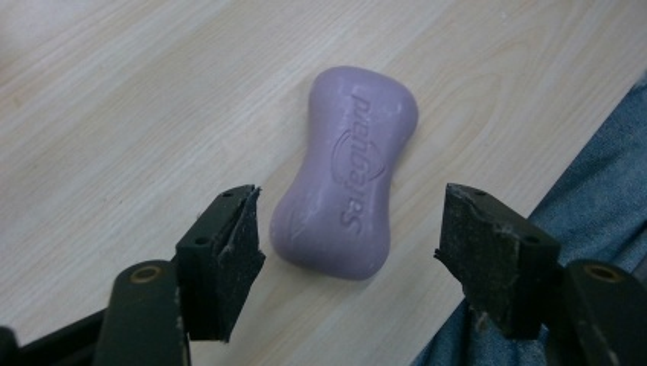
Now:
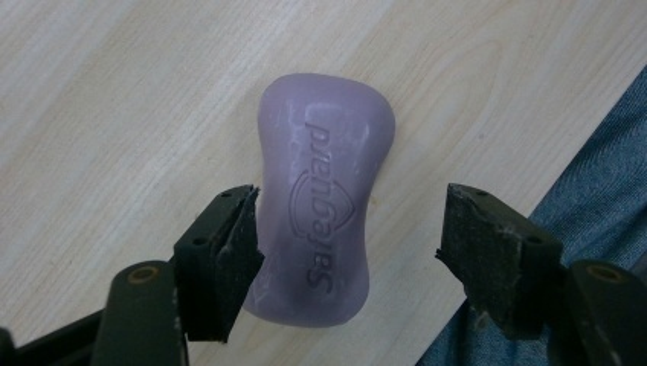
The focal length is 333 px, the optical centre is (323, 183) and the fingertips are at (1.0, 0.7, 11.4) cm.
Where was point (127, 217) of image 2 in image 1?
[180, 169]
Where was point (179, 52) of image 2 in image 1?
[248, 48]
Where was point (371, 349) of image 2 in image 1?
[385, 325]
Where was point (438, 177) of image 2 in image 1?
[449, 173]
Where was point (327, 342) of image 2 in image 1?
[344, 310]
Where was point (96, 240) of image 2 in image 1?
[149, 185]
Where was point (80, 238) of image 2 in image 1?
[135, 181]
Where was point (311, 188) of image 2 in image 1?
[352, 144]
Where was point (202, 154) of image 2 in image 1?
[253, 126]
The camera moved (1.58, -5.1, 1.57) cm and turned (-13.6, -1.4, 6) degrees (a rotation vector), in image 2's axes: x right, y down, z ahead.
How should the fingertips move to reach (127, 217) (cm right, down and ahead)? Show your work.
In image 1: (180, 169)
Lens distortion: small
Corrected for the turn = (180, 169) rotated by (13.6, 1.4, -6) degrees = (180, 104)
Disparity in y = 104 − 217 = -113 px
Pixels from centre = 104 − 183 = -79 px
Depth = (focal length × move down − pixels from centre × move ahead) ÷ disparity = (333 × (-5.1) − (-79) × 1.57) ÷ (-113) = (-1698.3 − (-124.03)) ÷ (-113) = -1574.27 ÷ (-113) = 13.9 cm
Right of the camera = (x − centre x) × depth ÷ focal length = (127 − 323) × 13.9 ÷ 333 = -8.2 cm
Down from the camera = (y − centre y) × depth ÷ focal length = (217 − 183) × 13.9 ÷ 333 = 1.4 cm
From the fingertips = (right, down, depth) − fingertips = (-8.2, 1.4, 13.9) − (1.0, 0.7, 11.4) = (-9.2, 0.7, 2.5) cm
Between the fingers? no
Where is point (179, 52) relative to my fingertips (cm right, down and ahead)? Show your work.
In image 1: (248, 48)
Lens distortion: small
Corrected for the turn = (248, 48) rotated by (13.6, 1.4, -6) degrees = (227, -45)
Disparity in y = -45 − 52 = -97 px
Pixels from centre = -45 − 183 = -228 px
Depth = (focal length × move down − pixels from centre × move ahead) ÷ disparity = (333 × (-5.1) − (-228) × 1.57) ÷ (-97) = (-1698.3 − (-357.96)) ÷ (-97) = -1340.34 ÷ (-97) = 13.8 cm
Right of the camera = (x − centre x) × depth ÷ focal length = (179 − 323) × 13.8 ÷ 333 = -6.0 cm
Down from the camera = (y − centre y) × depth ÷ focal length = (52 − 183) × 13.8 ÷ 333 = -5.4 cm
From the fingertips = (right, down, depth) − fingertips = (-6.0, -5.4, 13.8) − (1.0, 0.7, 11.4) = (-7.0, -6.1, 2.4) cm
Between the fingers? no
